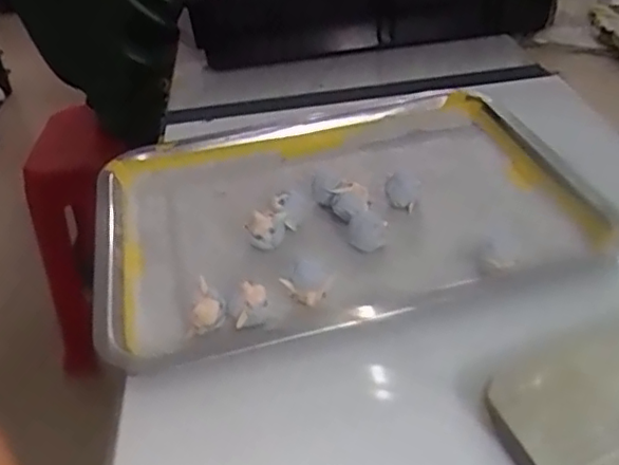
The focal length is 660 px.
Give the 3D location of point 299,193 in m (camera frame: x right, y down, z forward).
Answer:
(-0.007, -0.029, 0.495)

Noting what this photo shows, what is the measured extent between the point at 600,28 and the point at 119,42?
717 mm

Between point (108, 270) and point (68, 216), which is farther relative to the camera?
point (68, 216)

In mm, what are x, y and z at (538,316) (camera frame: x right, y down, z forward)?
(139, 51, 403)

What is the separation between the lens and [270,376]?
0.384 metres

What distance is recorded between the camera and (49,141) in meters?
1.295

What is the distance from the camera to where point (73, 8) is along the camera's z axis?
108.0 centimetres

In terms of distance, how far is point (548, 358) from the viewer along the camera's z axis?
0.376 meters

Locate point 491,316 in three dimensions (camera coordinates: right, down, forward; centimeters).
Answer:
(11.1, 5.1, 40.5)

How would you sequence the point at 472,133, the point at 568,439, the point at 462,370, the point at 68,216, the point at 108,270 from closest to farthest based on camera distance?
the point at 568,439 → the point at 462,370 → the point at 108,270 → the point at 472,133 → the point at 68,216

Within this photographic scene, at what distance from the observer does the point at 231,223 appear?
1.588ft

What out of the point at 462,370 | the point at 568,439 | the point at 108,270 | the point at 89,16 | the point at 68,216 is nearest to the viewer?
the point at 568,439

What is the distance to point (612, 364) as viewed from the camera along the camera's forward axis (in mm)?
367

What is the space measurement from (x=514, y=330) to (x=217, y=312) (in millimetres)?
179

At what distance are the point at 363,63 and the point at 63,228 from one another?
753 millimetres

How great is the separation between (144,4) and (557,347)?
818 mm

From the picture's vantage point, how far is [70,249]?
4.239 feet

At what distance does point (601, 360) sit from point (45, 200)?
1.155 meters

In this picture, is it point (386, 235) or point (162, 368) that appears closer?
point (162, 368)

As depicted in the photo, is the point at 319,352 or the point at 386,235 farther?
the point at 386,235

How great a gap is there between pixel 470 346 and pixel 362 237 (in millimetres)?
121

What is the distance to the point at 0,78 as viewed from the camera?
2.604 m

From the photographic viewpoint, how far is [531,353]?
38.0 centimetres
